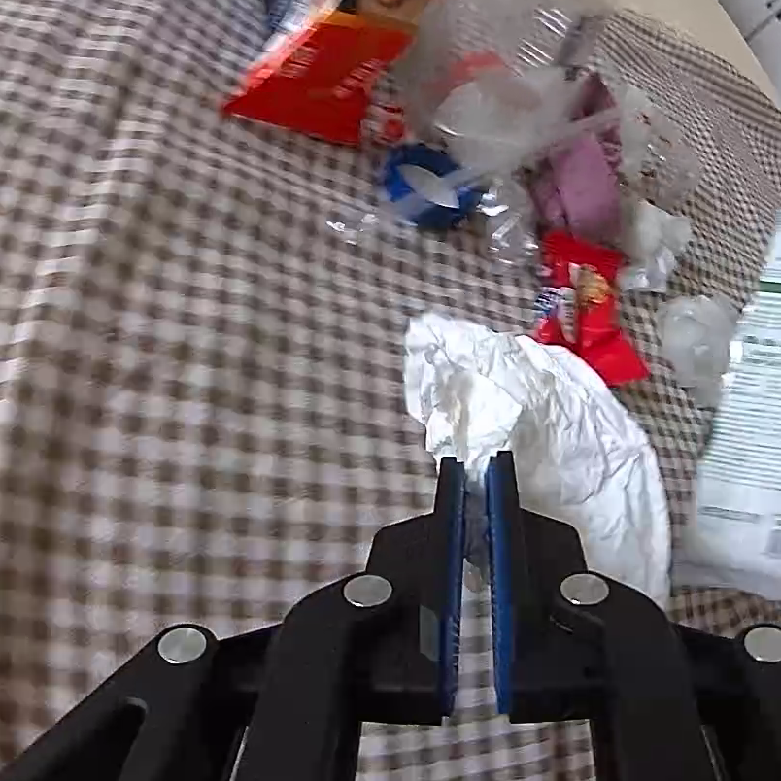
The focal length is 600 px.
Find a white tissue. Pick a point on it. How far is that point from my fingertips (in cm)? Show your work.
Where the fingertips would meet: at (470, 481), depth ≈ 13.1 cm
White tissue: at (482, 390), depth ≈ 13.9 cm
Ahead = object depth − fingertip depth = 13.9 − 13.1 = 0.8 cm
Right of the fingertips ≈ 0.3 cm
Down from the fingertips ≈ -2.0 cm
Distance = √(ahead² + right² + down²) = √(0.8² + 0.3² + (-2.0)²) = 2.2 cm
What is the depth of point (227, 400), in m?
0.188
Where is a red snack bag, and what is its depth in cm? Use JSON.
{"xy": [574, 315], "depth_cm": 32.5}
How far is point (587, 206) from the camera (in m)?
0.343
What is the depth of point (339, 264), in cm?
26.5
